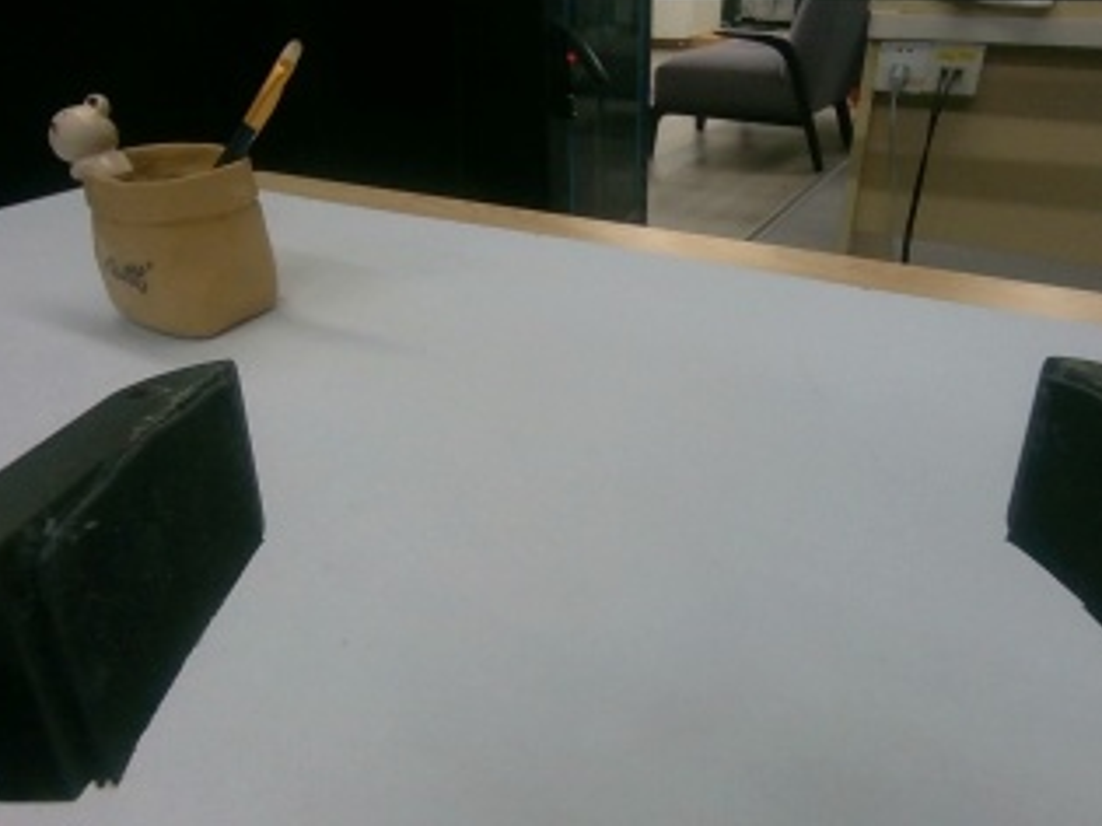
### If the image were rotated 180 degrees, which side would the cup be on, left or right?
right

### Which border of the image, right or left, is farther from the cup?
right

